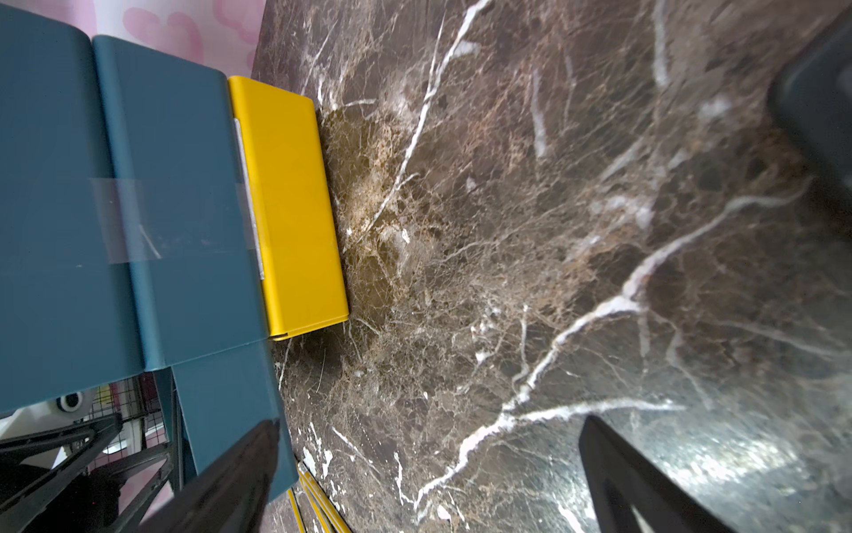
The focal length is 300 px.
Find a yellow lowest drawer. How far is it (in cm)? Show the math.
Position in the image: (300, 271)
Opposite edges: (270, 86), (310, 330)
Span in pixels = √((310 − 270)² + (330 − 86)²) = 247 px
Physical span ≈ 20.5 cm
Distance = focal length × physical span / span in pixels = 300 × 20.5 / 247 = 24.9 cm
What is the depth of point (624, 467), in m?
0.073
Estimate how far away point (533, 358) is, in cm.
17.5
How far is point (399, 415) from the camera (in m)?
0.264
